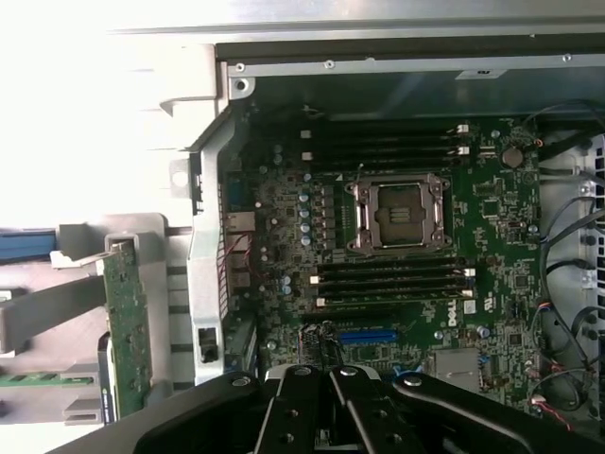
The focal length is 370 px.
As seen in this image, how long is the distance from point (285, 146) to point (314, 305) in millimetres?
155

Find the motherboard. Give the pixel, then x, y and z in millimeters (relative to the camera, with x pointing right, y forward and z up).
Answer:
(285, 209), at (-16, 357, 21)

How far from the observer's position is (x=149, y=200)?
0.37 m

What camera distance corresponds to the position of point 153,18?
0.36 m

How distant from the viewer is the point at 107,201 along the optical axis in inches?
14.65

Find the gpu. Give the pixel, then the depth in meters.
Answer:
(124,326), 0.310 meters

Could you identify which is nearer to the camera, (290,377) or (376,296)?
(290,377)

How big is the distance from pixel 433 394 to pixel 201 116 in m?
0.18

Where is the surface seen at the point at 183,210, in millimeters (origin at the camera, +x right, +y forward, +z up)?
(-119, 374, 21)

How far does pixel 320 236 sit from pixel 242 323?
108 mm

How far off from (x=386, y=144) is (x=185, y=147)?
21.0 cm

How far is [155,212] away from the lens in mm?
373

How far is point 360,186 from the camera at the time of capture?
357 mm

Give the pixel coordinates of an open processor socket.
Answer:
(396, 213)

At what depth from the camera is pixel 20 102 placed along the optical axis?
14.46 inches

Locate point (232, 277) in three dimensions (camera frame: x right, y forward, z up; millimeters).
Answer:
(-64, 341, -42)

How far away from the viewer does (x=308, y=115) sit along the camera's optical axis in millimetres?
329

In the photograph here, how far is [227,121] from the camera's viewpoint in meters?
0.22

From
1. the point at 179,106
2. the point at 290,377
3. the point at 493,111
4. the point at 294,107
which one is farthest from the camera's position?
the point at 493,111

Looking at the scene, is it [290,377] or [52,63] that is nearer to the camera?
[290,377]
